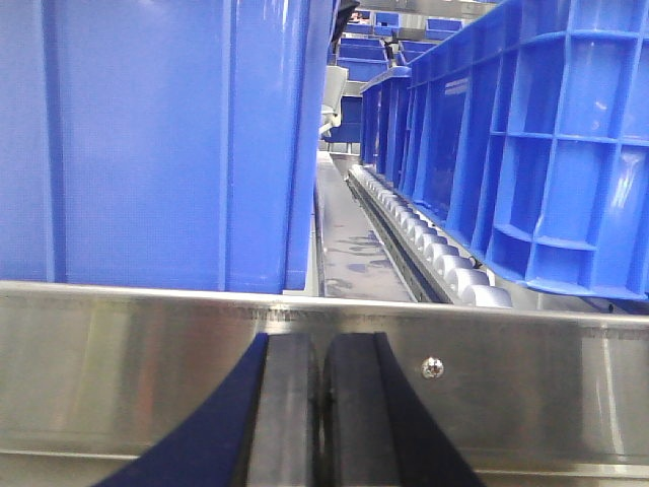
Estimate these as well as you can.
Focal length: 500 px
- Hey, which is nearer the camera, point (x=15, y=339) or the roller track at (x=426, y=238)?
= point (x=15, y=339)
- What is the depth value of point (x=423, y=349), in mm? Roughly is fine.
= 231
- How much distance separates the camera from point (x=249, y=283), in mm? Roughly is fine.
= 225
